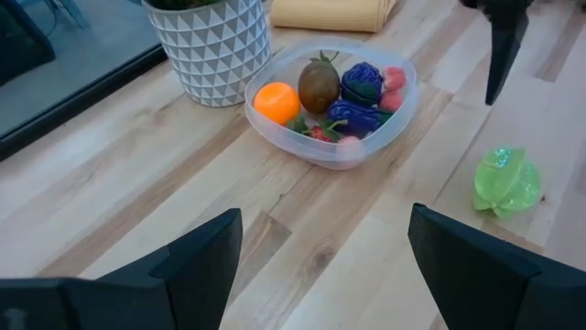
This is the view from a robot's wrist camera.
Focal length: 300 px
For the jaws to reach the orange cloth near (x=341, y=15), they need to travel 2.3 in to the right, 4.8 in up and 16.5 in forward.
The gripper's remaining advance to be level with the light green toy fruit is 5.1 in.
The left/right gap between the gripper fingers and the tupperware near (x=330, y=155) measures 0.9 in to the right.
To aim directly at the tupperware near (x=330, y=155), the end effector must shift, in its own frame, down.
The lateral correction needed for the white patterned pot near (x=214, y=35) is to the left.
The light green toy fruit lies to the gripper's right.
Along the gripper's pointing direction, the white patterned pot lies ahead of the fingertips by 9.8 in.
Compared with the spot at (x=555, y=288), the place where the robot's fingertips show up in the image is higher.
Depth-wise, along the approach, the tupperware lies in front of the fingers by 6.5 in.
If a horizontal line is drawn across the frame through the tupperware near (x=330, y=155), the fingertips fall below it.
